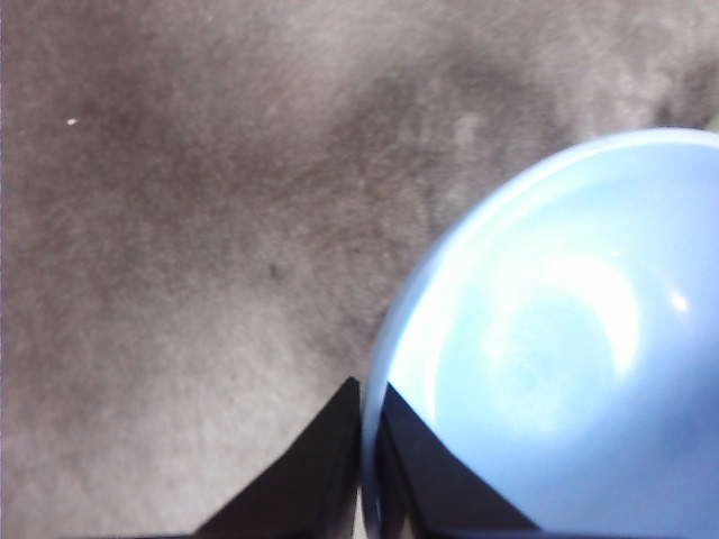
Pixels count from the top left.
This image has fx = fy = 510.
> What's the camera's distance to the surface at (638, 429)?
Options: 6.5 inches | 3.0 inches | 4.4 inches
6.5 inches
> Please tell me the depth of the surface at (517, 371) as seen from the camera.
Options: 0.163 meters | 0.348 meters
0.163 meters
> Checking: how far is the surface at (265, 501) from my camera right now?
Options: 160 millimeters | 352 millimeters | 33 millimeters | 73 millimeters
73 millimeters
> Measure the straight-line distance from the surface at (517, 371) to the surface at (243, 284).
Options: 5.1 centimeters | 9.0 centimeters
9.0 centimeters
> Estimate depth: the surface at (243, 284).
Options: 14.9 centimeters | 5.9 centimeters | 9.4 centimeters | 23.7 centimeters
14.9 centimeters
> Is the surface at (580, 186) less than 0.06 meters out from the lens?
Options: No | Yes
No
